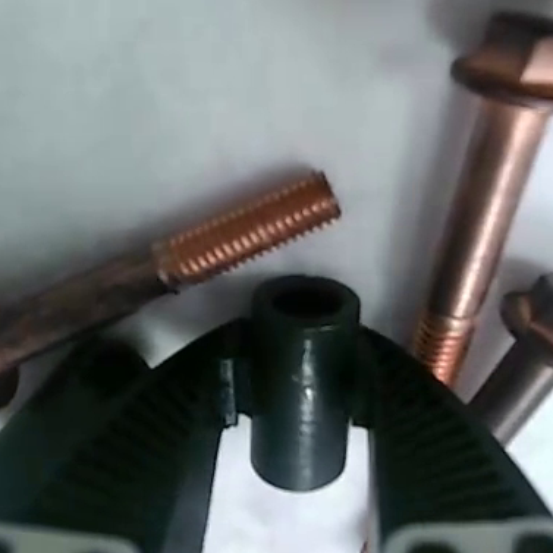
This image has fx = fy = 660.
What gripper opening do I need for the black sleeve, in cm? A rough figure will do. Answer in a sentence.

The width across the black sleeve works out to 2 cm.

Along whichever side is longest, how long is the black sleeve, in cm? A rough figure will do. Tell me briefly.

The estimated length of the black sleeve is 4 cm.

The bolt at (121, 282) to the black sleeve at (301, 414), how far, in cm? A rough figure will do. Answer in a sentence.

The estimated distance from the black sleeve to the bolt is 4 cm.

